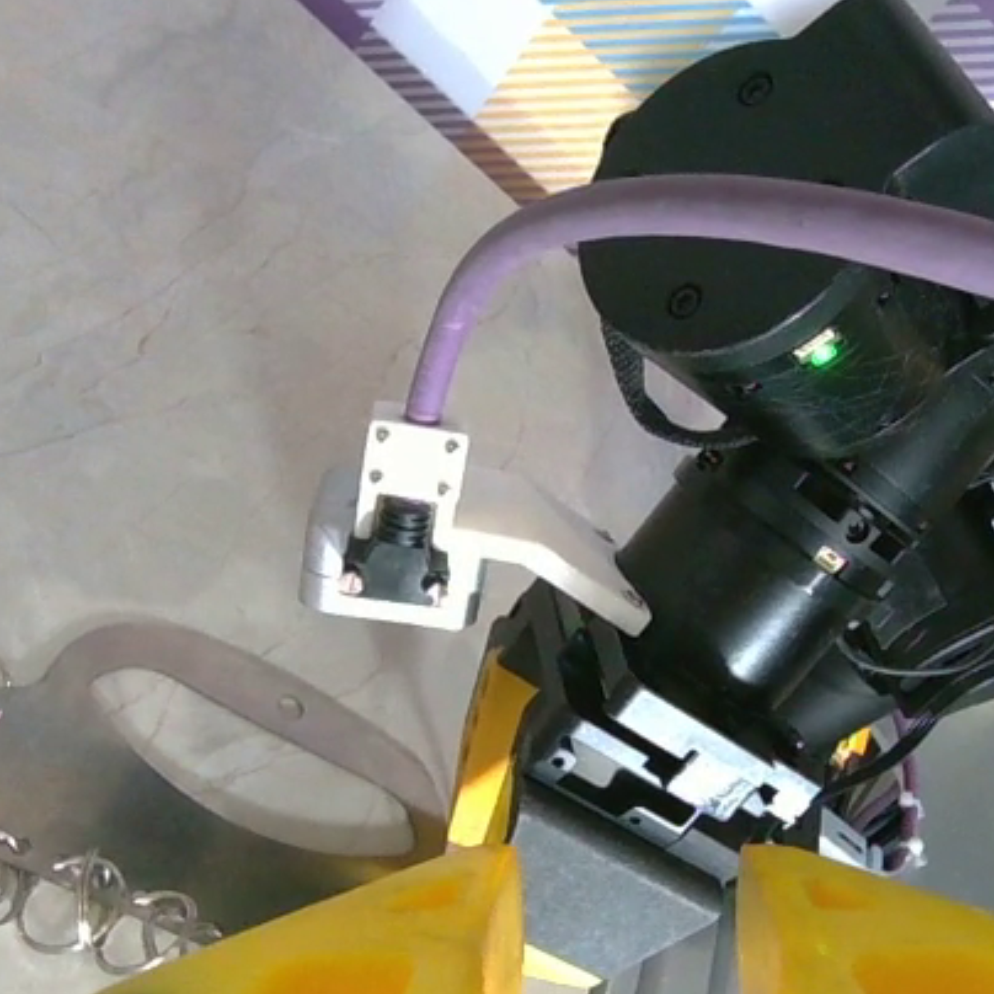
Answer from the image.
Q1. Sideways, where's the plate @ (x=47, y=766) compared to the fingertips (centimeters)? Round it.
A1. 14 cm left.

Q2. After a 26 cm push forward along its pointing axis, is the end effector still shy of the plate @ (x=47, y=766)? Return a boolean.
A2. False

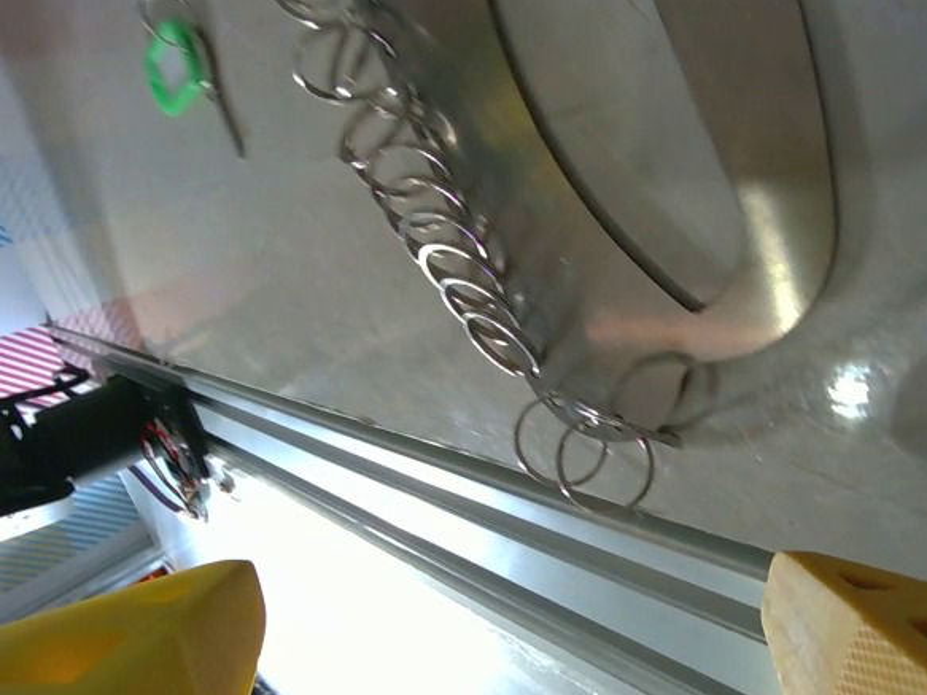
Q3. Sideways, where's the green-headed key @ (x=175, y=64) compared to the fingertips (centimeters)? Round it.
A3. 12 cm left.

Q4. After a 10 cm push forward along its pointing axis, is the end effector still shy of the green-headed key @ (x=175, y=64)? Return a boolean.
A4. True

